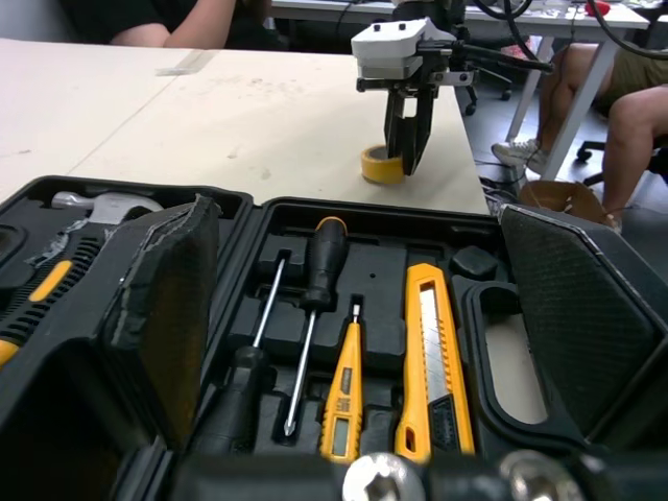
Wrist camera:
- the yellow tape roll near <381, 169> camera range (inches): 15.2
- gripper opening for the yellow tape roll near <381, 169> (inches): 1.5
